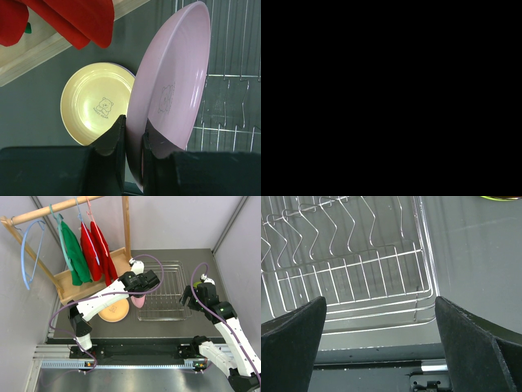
[INFO] Euclidean distance to the dish rack at (x=376, y=256) from fingertips (centimetres): 19.7
